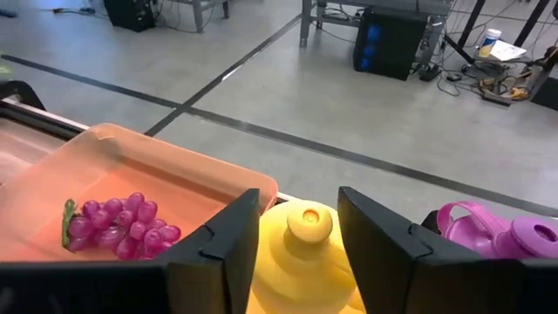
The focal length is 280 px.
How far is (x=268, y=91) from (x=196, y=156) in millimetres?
1944

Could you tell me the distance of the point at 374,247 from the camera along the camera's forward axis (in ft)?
0.250

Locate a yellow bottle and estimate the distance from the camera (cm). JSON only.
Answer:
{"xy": [304, 253], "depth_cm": 9.9}

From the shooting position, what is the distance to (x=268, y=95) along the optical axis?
7.117 ft

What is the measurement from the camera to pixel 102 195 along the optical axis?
1.156 ft

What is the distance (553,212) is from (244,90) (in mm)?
2008

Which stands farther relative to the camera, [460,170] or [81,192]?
[460,170]

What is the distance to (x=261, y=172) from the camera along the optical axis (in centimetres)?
156.7

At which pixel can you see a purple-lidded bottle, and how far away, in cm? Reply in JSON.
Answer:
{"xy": [515, 235], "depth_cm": 10.8}

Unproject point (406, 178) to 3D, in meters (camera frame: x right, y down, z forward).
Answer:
(0.719, 0.132, 1.578)

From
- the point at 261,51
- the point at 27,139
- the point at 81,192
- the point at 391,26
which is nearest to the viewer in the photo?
the point at 81,192

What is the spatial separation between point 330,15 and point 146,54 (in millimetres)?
1802

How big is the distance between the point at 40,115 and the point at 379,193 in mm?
1409

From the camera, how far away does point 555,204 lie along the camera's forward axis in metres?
1.484

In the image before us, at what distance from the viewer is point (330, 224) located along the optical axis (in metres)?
0.100

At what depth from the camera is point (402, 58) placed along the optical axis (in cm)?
226.5

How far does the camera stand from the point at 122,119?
1899 mm

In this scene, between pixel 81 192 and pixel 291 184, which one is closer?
pixel 81 192

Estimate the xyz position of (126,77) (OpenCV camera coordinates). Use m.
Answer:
(-1.246, -0.638, 2.326)
